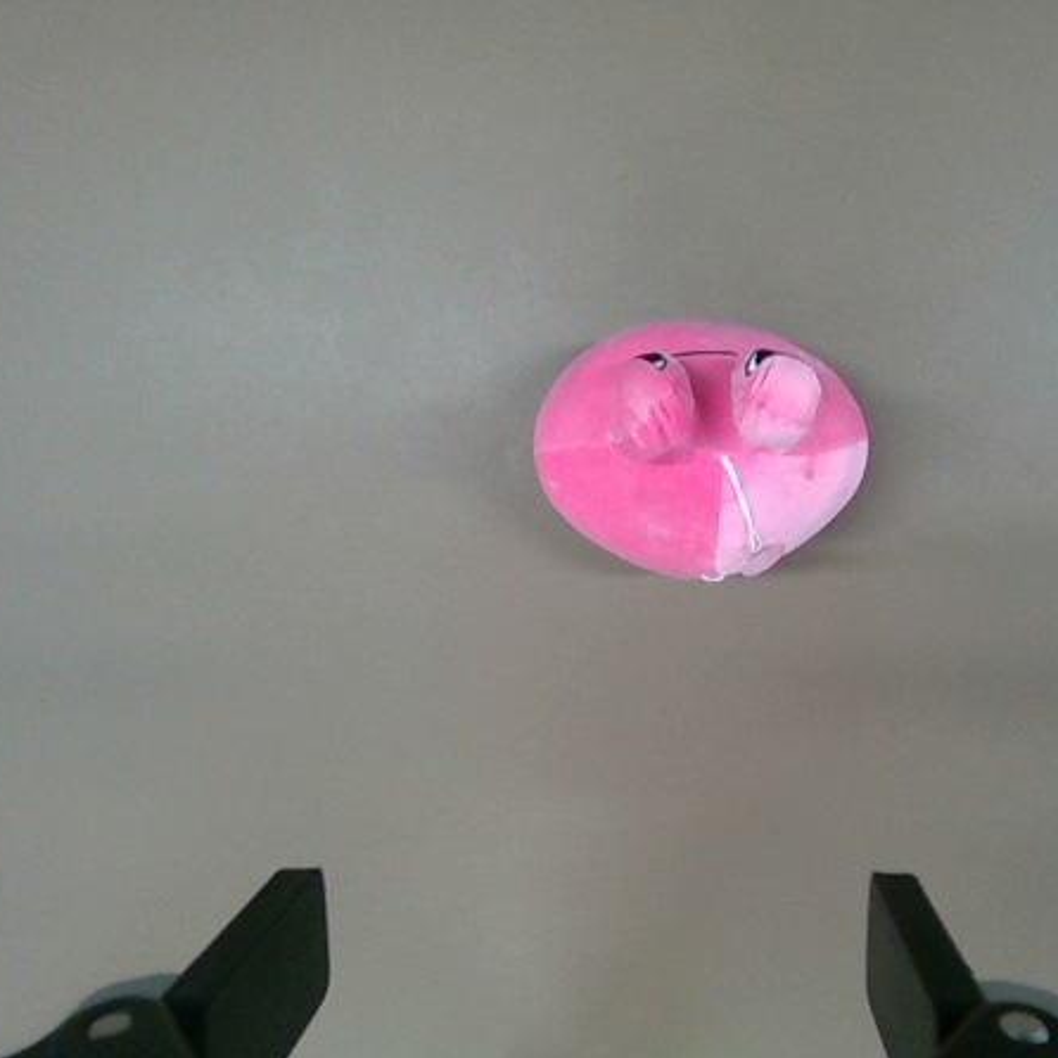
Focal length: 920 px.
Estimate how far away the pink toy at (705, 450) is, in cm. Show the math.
Real size ≈ 17.4 cm
Edges: (559, 377), (833, 514)
Size in pixels = √((833 - 559)² + (514 - 377)²) = 306 px
Distance from the camera = focal length · real size / size in pixels = 920 · 17.4 / 306 = 52.3 cm
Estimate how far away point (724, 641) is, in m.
0.631
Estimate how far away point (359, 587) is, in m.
0.635
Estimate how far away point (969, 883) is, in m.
0.655
